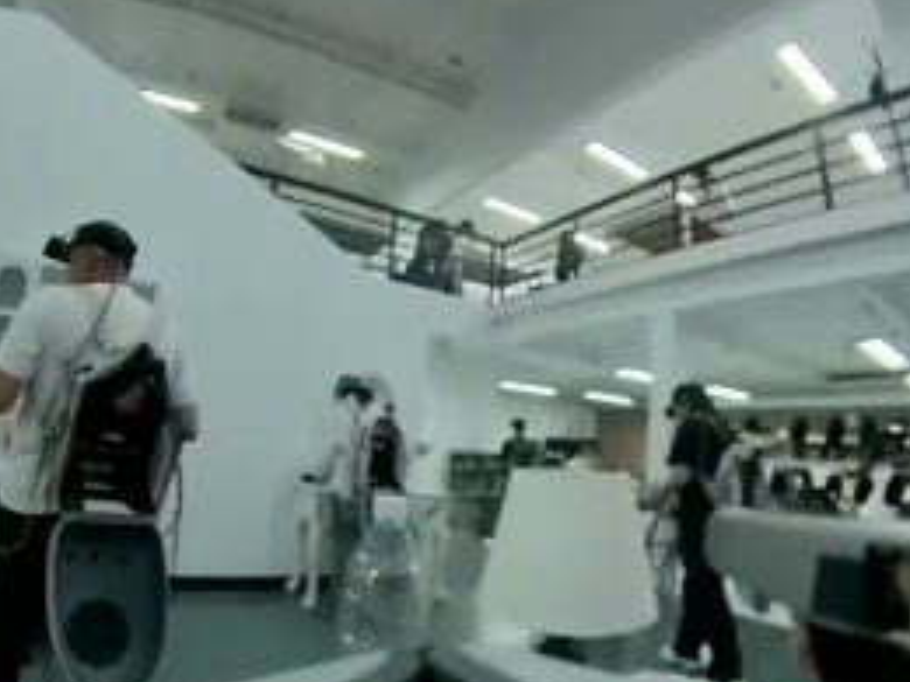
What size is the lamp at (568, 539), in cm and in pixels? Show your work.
Real span ≈ 17.0 cm
Opposite edges: (568, 470), (568, 634)
Apparent span = 634 - 470 = 164 px
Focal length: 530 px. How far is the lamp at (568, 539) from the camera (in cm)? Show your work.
Depth = focal length · real span / apparent span = 530 · 17.0 / 164 = 54.9 cm
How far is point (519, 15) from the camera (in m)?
4.526
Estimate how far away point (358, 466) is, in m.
2.817
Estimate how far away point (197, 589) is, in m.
2.827
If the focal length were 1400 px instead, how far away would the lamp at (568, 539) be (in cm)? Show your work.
Depth = focal length · real span / apparent span = 1400 · 17.0 / 164 = 145.1 cm
